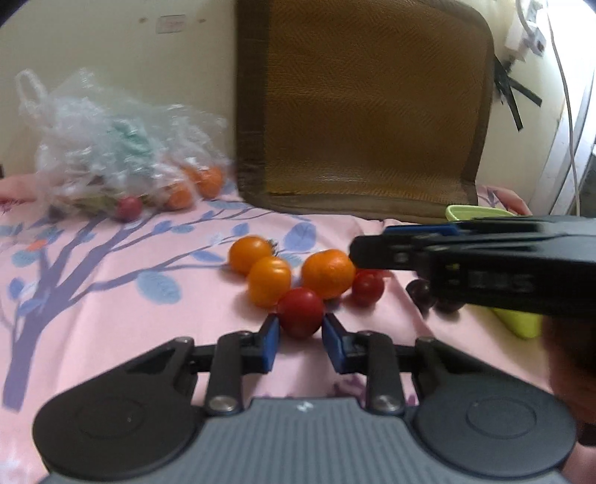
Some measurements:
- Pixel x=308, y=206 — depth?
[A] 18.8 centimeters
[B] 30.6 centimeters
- B
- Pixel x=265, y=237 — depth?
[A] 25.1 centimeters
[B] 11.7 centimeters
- A
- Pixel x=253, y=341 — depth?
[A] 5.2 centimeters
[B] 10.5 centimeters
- B
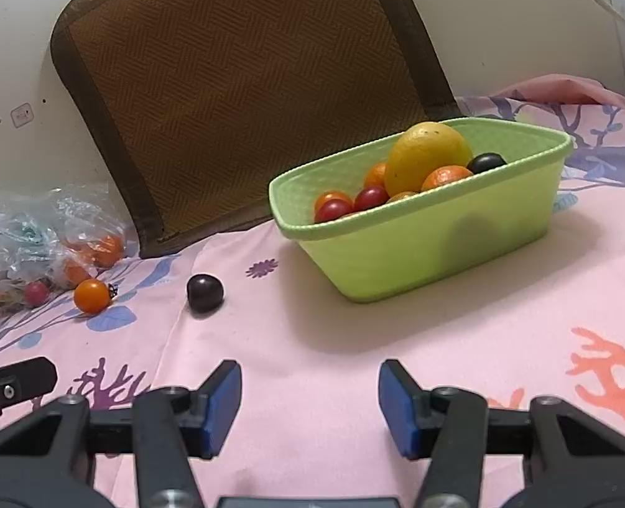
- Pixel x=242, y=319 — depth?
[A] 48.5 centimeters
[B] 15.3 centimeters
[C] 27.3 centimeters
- C
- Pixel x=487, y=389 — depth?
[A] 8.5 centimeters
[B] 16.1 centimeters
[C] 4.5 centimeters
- B
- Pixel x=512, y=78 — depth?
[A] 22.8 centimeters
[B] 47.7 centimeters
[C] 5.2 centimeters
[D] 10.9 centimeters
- B
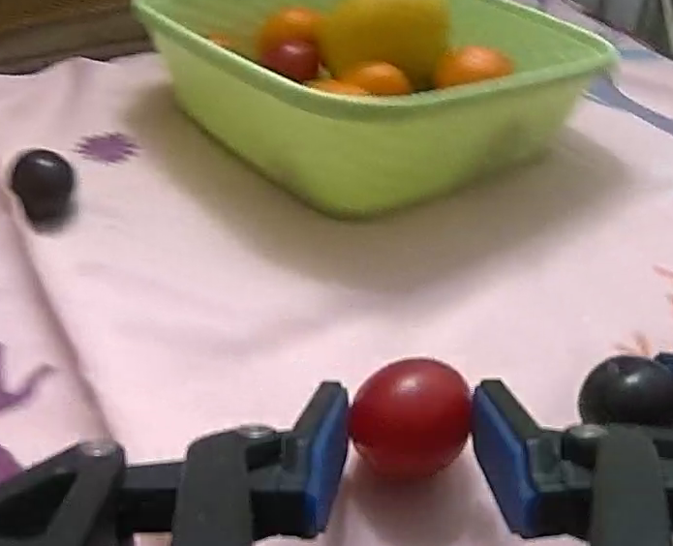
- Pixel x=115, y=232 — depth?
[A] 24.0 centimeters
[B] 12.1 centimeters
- A
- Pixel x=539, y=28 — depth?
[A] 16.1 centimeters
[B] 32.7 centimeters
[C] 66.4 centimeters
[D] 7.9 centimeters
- B
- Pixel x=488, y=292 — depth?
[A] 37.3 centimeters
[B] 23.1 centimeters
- B
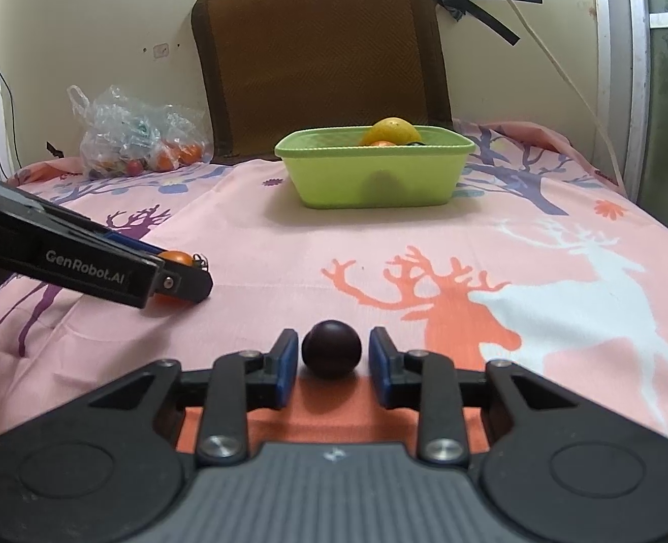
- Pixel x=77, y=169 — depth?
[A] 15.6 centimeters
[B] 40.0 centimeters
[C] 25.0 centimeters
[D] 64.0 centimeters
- D
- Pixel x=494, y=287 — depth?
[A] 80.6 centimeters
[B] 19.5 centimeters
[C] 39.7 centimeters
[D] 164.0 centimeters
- B
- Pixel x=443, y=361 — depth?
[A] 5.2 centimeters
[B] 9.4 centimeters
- B
